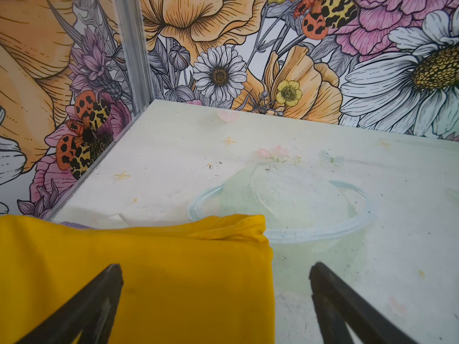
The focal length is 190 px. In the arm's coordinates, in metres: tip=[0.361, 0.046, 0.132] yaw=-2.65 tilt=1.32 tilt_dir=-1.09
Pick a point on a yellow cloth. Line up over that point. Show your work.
Yellow cloth: pixel (198, 294)
Where the gripper would land: (210, 315)
Error right in the image ≈ -0.009 m
Error up in the image ≈ 0.013 m
Image right, in the arm's axes = (cos(yaw), sin(yaw)) = (cos(-2.65), sin(-2.65)) = (-0.882, -0.472)
Image up, in the arm's axes = (-sin(yaw), cos(yaw)) = (0.472, -0.882)
Move = error right * image right + error up * image up = -0.009 * (-0.882, -0.472) + 0.013 * (0.472, -0.882) = (0.014, -0.007) m
Target = tip + move = (0.361, 0.046) + (0.014, -0.007) = (0.375, 0.039) m
Length of the move = sqrt(0.014^2 + (-0.007)^2) = 0.016 m
Lined up to begin with (within 0.02 m)? 0.016 < 0.02, so yes
